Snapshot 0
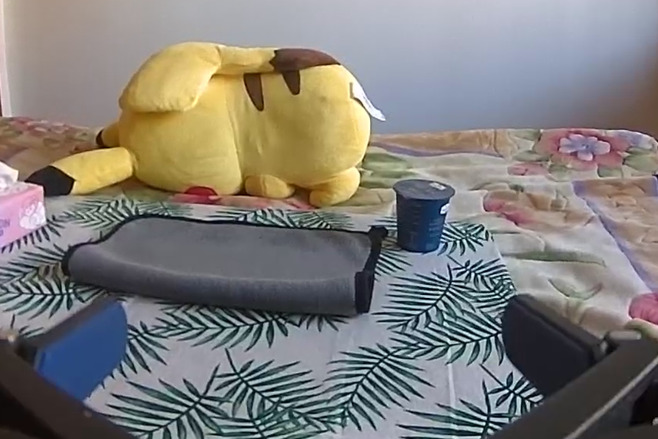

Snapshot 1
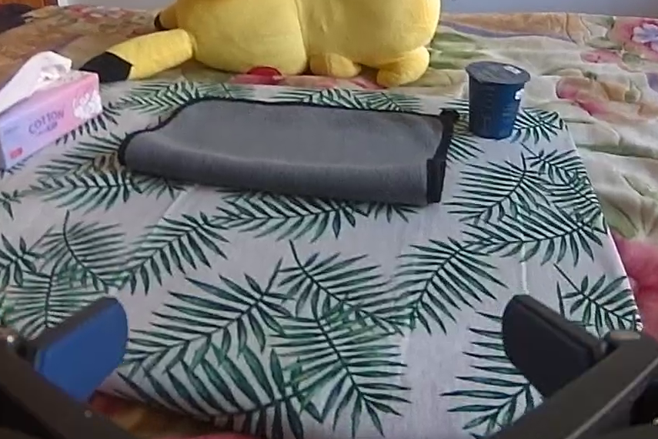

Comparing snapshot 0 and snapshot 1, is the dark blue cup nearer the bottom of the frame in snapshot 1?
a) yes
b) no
b)
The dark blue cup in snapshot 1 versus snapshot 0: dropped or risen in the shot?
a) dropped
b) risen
b)
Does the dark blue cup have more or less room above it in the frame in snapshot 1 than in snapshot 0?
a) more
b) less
b)
